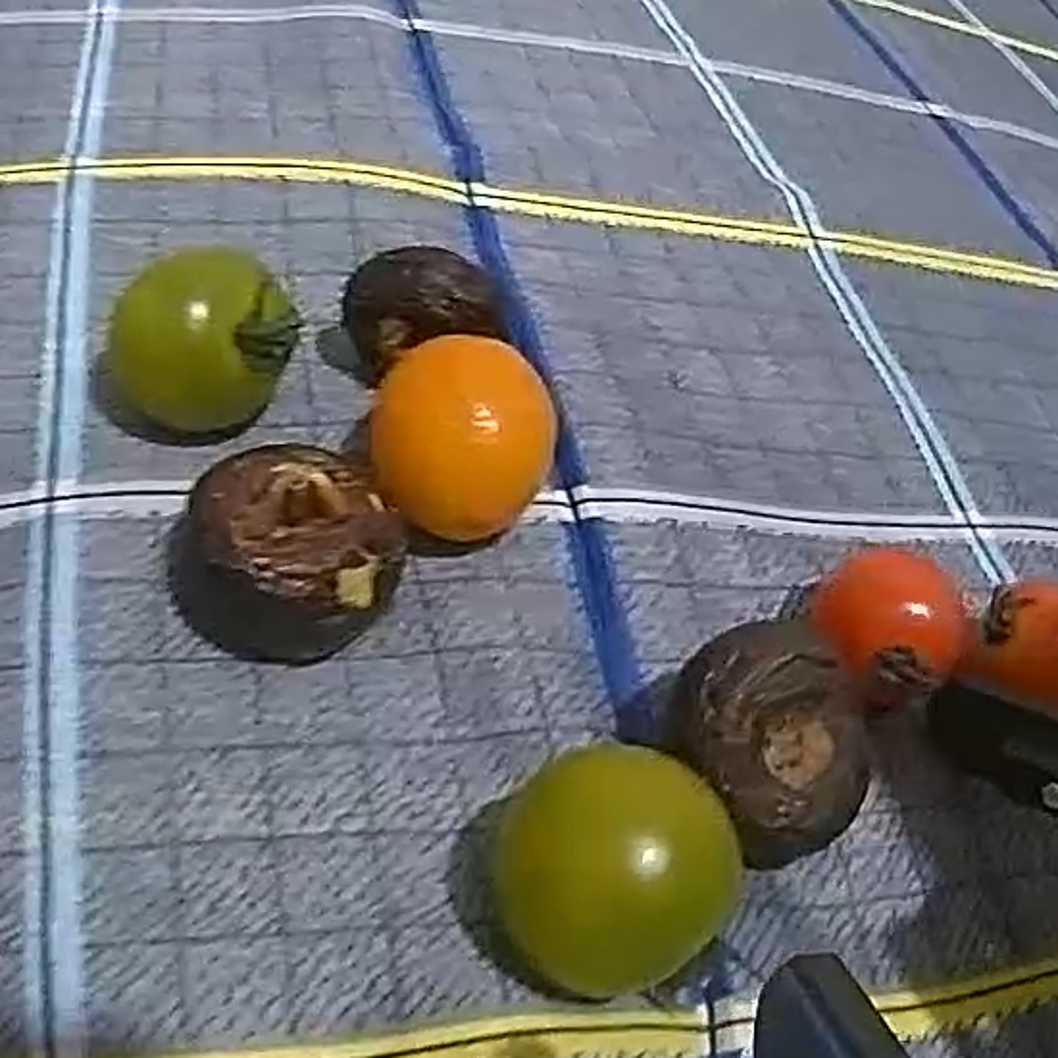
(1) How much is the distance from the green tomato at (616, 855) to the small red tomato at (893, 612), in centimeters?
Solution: Best guess: 8.3 centimeters.
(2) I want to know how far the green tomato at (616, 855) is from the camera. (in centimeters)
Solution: The camera is 15.9 centimeters from the green tomato at (616, 855).
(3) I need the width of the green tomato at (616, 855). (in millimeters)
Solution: Approximately 36 millimeters.
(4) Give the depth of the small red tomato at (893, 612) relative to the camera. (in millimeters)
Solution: Maybe 201 millimeters.
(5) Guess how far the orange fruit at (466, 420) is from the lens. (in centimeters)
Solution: It's about 20.7 centimeters away.
